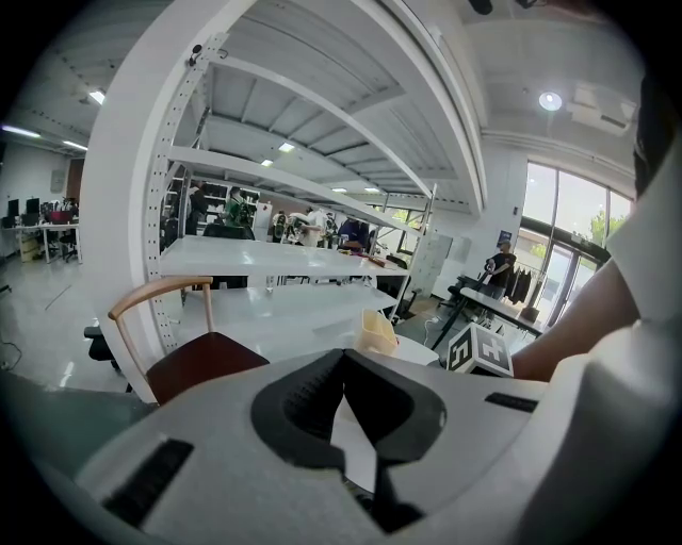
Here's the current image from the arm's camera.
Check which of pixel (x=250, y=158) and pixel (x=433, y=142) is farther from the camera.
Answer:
pixel (x=250, y=158)
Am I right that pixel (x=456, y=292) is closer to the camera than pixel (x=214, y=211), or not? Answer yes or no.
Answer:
Yes.
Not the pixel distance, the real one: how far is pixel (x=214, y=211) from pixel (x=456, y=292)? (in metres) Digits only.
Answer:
6.77
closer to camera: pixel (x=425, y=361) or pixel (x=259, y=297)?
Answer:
pixel (x=425, y=361)
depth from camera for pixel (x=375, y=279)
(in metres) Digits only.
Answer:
2.33
